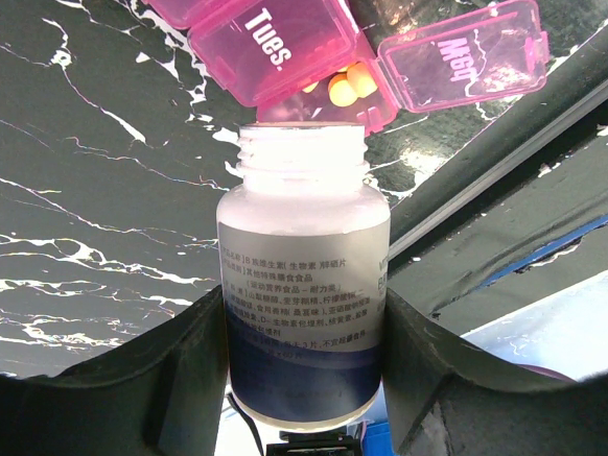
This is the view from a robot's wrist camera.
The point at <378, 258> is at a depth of 11.0 cm.
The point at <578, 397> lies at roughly 4.2 cm from the camera.
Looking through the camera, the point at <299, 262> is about 10.0 cm away.
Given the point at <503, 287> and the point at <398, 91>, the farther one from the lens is the point at <503, 287>.
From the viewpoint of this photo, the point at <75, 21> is 12.2 cm away.
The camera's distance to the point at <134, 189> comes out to 18.5 cm.
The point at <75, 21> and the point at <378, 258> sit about 11.3 cm from each other.
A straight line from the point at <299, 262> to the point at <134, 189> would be 11.6 cm long.
